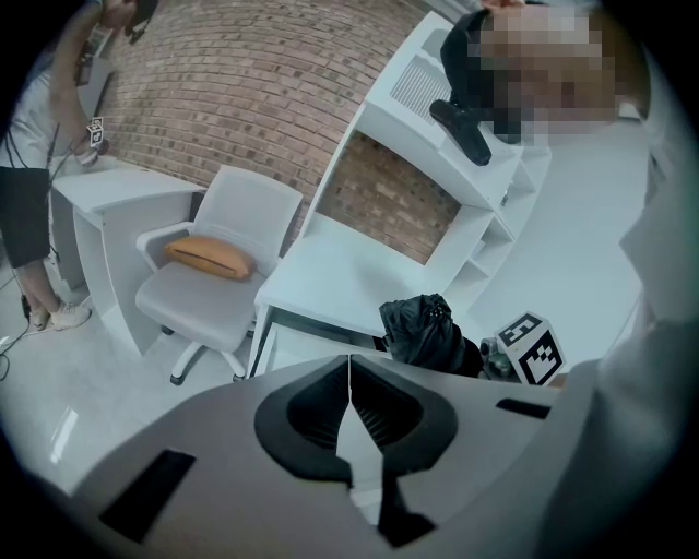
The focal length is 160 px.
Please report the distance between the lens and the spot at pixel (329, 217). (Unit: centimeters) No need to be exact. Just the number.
74

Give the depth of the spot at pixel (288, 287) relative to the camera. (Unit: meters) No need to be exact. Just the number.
0.29

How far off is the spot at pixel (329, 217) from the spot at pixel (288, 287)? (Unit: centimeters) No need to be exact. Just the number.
55

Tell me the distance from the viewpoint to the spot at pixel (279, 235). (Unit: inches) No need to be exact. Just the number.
28

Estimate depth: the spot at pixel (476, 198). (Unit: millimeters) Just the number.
582

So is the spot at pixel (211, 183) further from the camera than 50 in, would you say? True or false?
False

